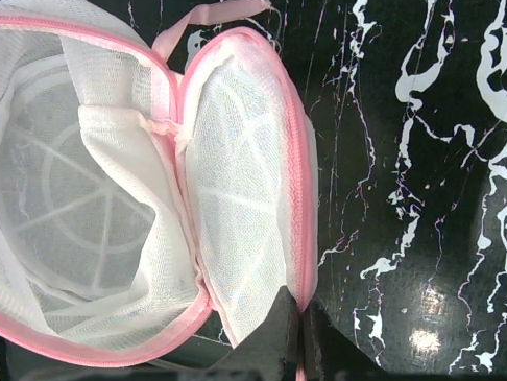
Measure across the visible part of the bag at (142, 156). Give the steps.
Actual span ≈ 15.9 cm
Endpoints: (142, 41), (142, 361)
Span in the image = 361 - 41 = 320 px
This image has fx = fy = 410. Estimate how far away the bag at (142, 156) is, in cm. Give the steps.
Depth = focal length * actual span / span in the image = 410 * 15.9 / 320 = 20.4 cm
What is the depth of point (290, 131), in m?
0.122
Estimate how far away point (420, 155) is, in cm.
22.2
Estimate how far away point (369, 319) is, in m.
0.253
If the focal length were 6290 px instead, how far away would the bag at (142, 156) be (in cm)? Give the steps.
Depth = focal length * actual span / span in the image = 6290 * 15.9 / 320 = 312.5 cm
